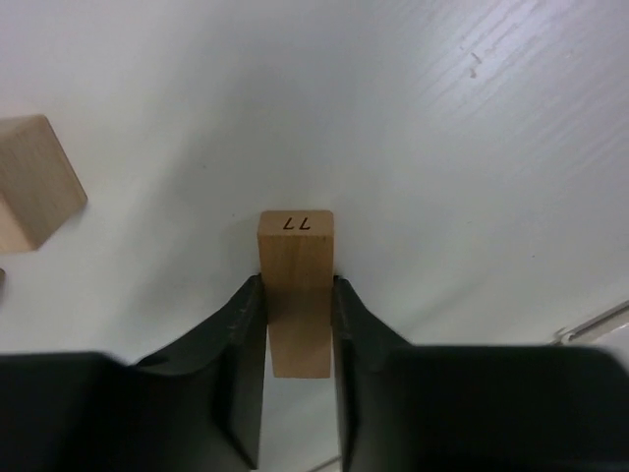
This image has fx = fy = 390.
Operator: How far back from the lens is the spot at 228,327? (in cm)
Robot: 9.2
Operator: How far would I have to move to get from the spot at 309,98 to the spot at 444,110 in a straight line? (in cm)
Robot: 4.0
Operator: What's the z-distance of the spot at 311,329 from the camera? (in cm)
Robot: 14.2
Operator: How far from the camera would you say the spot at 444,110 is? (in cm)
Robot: 11.2
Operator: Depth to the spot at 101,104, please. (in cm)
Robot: 11.1
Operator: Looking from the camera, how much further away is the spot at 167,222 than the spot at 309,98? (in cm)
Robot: 2.4
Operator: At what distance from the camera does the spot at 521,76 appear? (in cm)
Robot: 10.7
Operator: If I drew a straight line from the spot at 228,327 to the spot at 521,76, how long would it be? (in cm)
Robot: 10.4
